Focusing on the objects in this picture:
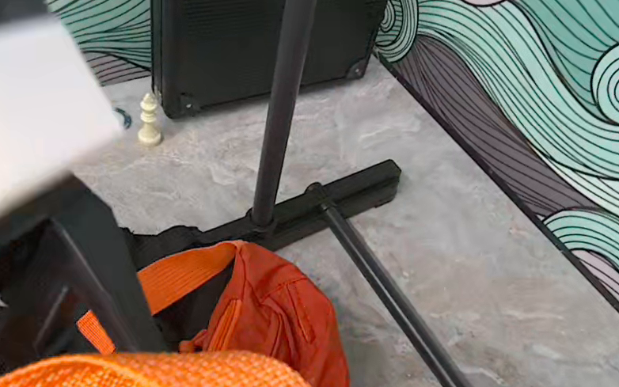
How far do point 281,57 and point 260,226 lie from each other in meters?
0.198

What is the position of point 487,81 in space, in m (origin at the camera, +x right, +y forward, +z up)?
(0.252, 0.746, 0.147)

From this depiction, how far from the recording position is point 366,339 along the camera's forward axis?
54.4 cm

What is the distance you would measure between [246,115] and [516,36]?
36.7 centimetres

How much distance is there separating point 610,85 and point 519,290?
0.248 metres

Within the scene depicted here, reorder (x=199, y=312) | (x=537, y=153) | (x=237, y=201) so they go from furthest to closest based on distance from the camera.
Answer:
(x=537, y=153) > (x=237, y=201) > (x=199, y=312)

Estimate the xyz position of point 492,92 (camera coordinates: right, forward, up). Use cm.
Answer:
(26.0, 74.4, 13.3)

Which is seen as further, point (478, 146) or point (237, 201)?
point (478, 146)

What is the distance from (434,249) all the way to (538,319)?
0.139m

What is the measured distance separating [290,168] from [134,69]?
266 mm

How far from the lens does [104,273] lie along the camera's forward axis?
0.496ft

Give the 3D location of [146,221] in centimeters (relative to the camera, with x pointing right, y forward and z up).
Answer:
(-17.3, 57.6, -2.9)

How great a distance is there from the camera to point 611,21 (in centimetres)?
59.3

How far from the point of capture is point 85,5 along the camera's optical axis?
0.670 meters

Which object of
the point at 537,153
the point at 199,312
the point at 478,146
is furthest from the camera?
the point at 478,146

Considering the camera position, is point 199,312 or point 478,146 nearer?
point 199,312

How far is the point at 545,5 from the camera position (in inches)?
25.60

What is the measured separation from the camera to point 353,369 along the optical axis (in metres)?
0.520

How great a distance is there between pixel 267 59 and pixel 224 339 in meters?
0.362

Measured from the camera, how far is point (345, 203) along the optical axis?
0.636m

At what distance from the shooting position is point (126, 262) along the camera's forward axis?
0.156m

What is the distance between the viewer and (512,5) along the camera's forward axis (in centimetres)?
68.5
